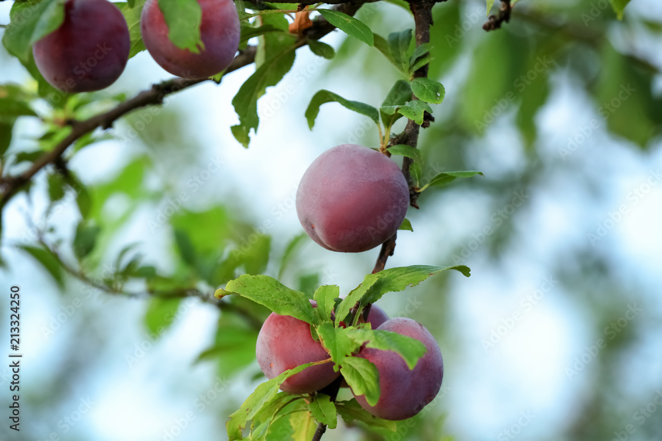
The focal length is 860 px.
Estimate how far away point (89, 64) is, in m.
0.303
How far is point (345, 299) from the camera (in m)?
0.325
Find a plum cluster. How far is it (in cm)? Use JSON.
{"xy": [389, 363], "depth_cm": 31.9}
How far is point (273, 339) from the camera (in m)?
0.332
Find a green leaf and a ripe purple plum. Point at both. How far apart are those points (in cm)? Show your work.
Green leaf: at (406, 278), depth ≈ 32.1 cm
Ripe purple plum: at (352, 198), depth ≈ 33.2 cm
Gap in the image plane ≈ 3.6 cm
Depth gap = 33.2 - 32.1 = 1.1 cm
Straight-line distance = √(gap in the image plane² + depth gap²) = √(3.6² + 1.1²) = 3.8 cm
